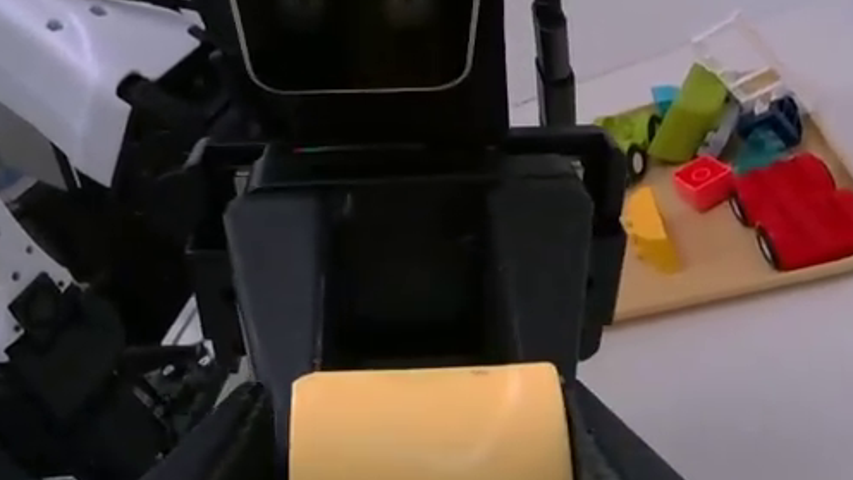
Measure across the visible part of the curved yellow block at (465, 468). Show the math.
Real span ~ 3.2 cm
Edge pixels: (289, 468), (571, 468)
Apparent span = 571 - 289 = 282 px
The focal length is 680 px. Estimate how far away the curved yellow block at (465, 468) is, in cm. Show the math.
Distance from the camera = focal length * real span / apparent span = 680 * 3.2 / 282 = 7.7 cm
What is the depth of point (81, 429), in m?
0.428
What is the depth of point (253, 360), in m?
0.114
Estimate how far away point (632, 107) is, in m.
0.679
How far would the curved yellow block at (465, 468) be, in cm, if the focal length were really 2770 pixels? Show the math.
Distance from the camera = focal length * real span / apparent span = 2770 * 3.2 / 282 = 31.4 cm
